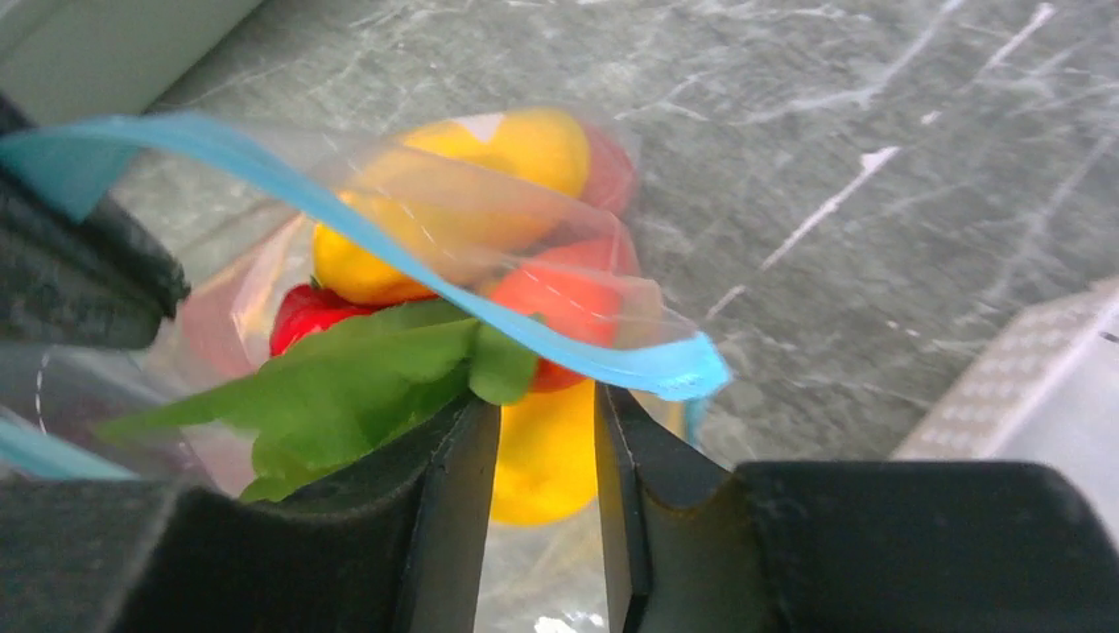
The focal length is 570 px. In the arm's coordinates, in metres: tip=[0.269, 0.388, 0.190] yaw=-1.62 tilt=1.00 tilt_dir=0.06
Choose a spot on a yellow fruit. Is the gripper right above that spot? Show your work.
Yellow fruit: at (529, 442)
Spot straight below the gripper: (547, 385)
Offset right in the image ≈ -0.016 m
Offset up in the image ≈ -0.020 m
Image right, in the arm's axes = (cos(yaw), sin(yaw)) = (cos(-1.62), sin(-1.62)) = (-0.049, -0.999)
Image up, in the arm's axes = (-sin(yaw), cos(yaw)) = (0.999, -0.049)
Move = offset right × image right + offset up × image up = -0.016 × (-0.049, -0.999) + (-0.020) × (0.999, -0.049) = (-0.019, 0.017) m
New position = tip + move = (0.269, 0.388) + (-0.019, 0.017) = (0.250, 0.405) m
Length of the move = √((-0.019)² + 0.017²) = 0.025 m
Lined up (within 0.02 m)? 0.025 ≥ 0.02, so no
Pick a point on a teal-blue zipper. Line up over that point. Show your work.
Teal-blue zipper: at (67, 158)
Spot straight below the gripper: (547, 385)
Offset right in the image ≈ -0.048 m
Offset up in the image ≈ 0.030 m
Image right, in the arm's axes = (cos(yaw), sin(yaw)) = (cos(-1.62), sin(-1.62)) = (-0.049, -0.999)
Image up, in the arm's axes = (-sin(yaw), cos(yaw)) = (0.999, -0.049)
Move = offset right × image right + offset up × image up = -0.048 × (-0.049, -0.999) + 0.030 × (0.999, -0.049) = (0.032, 0.046) m
New position = tip + move = (0.269, 0.388) + (0.032, 0.046) = (0.301, 0.434) m
Length of the move = √(0.032² + 0.046²) = 0.056 m
Lined up before the move (within 0.02 m)? 0.056 ≥ 0.02, so no
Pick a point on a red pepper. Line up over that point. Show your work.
Red pepper: at (313, 309)
Spot straight below the gripper: (547, 385)
Offset right in the image ≈ -0.086 m
Offset up in the image ≈ 0.025 m
Image right, in the arm's axes = (cos(yaw), sin(yaw)) = (cos(-1.62), sin(-1.62)) = (-0.049, -0.999)
Image up, in the arm's axes = (-sin(yaw), cos(yaw)) = (0.999, -0.049)
Move = offset right × image right + offset up × image up = -0.086 × (-0.049, -0.999) + 0.025 × (0.999, -0.049) = (0.029, 0.085) m
New position = tip + move = (0.269, 0.388) + (0.029, 0.085) = (0.298, 0.473) m
Length of the move = √(0.029² + 0.085²) = 0.090 m
Lined up before the move (within 0.02 m)? 0.090 ≥ 0.02, so no
